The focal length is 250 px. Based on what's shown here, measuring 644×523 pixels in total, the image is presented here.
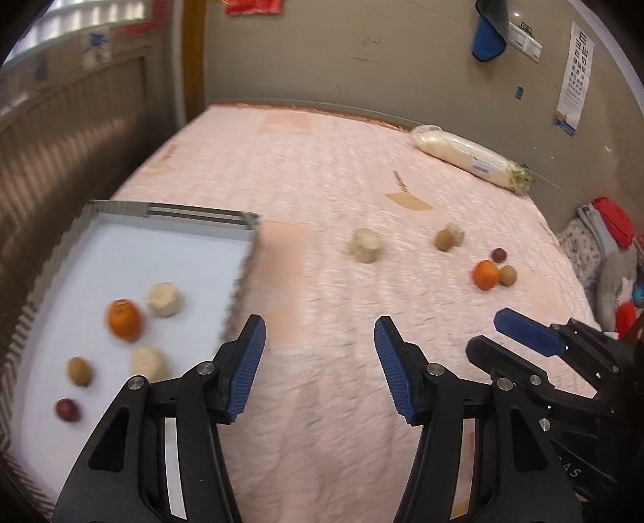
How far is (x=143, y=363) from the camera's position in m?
0.13

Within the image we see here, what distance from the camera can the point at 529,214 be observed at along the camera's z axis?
397 millimetres

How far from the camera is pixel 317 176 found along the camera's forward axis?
1.090 feet

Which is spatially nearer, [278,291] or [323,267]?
[278,291]

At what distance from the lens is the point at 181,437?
0.148 ft

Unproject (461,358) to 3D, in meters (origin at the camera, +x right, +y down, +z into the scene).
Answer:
(0.131, 0.087, 0.188)

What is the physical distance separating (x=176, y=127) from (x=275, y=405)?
759 millimetres

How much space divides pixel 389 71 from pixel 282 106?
339 mm

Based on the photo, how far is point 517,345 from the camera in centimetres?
19.9

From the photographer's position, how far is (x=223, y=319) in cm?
18.3

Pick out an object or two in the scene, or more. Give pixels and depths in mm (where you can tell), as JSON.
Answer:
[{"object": "wrapped white radish", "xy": [469, 155], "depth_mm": 409}, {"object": "pale chunk", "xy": [457, 234], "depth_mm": 274}, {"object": "brown fruit", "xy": [78, 371]}, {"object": "dark red fruit", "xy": [66, 410]}]

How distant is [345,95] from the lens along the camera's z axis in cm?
61.5

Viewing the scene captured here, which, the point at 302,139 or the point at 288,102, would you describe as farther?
the point at 288,102

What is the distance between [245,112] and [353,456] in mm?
632

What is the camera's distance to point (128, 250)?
0.674 feet

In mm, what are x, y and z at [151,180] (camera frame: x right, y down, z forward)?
(-244, -120, 287)

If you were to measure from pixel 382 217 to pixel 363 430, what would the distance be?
0.23m

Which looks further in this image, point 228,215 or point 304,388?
point 228,215
